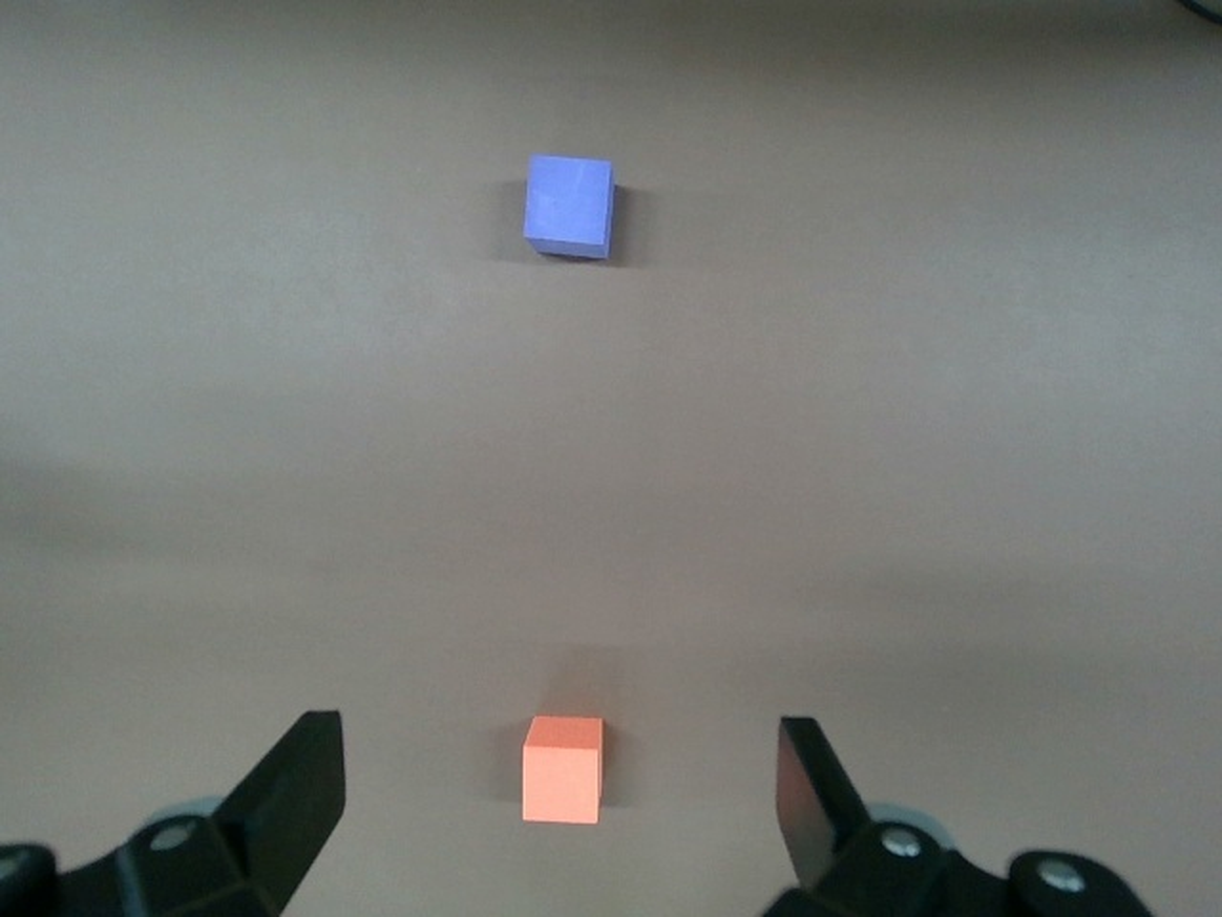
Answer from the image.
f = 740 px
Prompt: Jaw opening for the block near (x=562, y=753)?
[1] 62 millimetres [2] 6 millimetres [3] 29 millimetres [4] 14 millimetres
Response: [1] 62 millimetres

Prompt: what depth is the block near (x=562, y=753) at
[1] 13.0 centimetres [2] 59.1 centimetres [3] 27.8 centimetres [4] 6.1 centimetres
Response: [2] 59.1 centimetres

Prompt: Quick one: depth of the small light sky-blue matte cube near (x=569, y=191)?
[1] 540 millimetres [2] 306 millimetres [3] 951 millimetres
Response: [1] 540 millimetres

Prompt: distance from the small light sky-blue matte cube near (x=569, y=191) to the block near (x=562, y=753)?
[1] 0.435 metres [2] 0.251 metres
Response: [1] 0.435 metres

